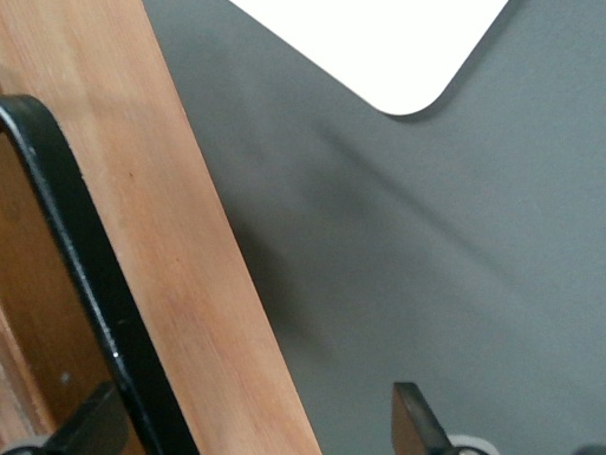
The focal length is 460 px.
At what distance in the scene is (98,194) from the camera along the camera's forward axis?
0.590 feet

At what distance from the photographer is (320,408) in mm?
452

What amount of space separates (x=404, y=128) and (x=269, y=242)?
0.159 meters

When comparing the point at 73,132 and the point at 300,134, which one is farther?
the point at 300,134

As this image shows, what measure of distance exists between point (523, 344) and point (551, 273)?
0.060 m

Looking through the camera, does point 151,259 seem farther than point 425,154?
No

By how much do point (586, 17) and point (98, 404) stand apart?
0.319 meters

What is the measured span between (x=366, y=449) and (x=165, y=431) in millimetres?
359

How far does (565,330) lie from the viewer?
32.7 centimetres

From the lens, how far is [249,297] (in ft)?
0.782

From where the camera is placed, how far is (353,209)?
1.224 feet

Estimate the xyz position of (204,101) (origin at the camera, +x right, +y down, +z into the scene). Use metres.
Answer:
(-0.089, -0.114, 0.408)

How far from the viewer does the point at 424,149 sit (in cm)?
33.4

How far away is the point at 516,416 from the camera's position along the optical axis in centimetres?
36.1

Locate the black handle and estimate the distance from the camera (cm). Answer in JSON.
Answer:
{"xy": [76, 246], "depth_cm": 12.7}

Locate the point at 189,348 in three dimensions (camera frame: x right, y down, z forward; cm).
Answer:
(-5.0, 5.3, 19.7)

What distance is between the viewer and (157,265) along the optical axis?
19.5 centimetres

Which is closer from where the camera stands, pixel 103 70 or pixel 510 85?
pixel 103 70
